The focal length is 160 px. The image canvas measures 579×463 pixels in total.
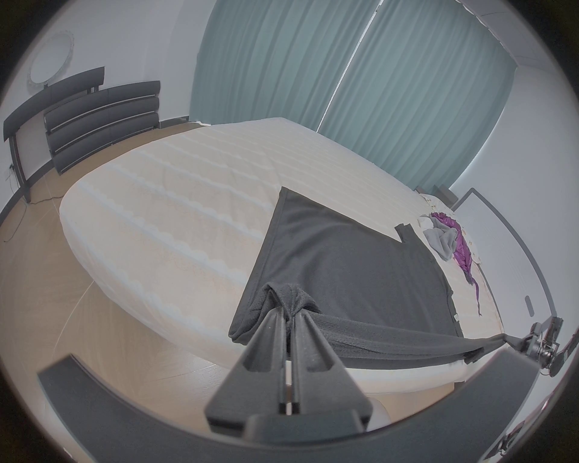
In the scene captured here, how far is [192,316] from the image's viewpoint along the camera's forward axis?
14.1 centimetres

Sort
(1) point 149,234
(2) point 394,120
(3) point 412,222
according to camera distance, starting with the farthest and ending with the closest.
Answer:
1. (2) point 394,120
2. (3) point 412,222
3. (1) point 149,234

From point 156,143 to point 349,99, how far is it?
1.624 metres

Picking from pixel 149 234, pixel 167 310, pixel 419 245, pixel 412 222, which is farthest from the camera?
pixel 412 222

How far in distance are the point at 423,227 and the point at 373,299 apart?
59.7 cm

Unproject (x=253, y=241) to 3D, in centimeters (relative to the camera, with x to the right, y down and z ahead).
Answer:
(-5.4, 1.6, 23.4)

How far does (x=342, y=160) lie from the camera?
77.0cm

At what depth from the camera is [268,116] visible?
145.4 centimetres

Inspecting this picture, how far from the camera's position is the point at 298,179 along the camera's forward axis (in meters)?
0.424

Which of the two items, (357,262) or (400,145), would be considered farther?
(400,145)

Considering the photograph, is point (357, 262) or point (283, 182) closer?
point (357, 262)

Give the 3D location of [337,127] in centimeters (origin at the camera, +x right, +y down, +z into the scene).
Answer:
(49.0, -104.4, 134.6)

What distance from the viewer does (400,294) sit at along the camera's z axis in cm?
26.2

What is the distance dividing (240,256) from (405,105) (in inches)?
75.11

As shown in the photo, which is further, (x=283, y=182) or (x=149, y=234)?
(x=283, y=182)

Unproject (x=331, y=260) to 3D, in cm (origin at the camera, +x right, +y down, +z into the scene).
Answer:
(7.1, 5.0, 25.6)

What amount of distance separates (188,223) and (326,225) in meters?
0.250

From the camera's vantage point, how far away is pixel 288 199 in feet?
1.068

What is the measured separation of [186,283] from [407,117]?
1.981m

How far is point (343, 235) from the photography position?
0.314 m

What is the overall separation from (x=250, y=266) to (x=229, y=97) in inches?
83.12

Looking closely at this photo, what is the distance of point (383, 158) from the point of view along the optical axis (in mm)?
1406

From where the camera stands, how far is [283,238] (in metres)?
0.252
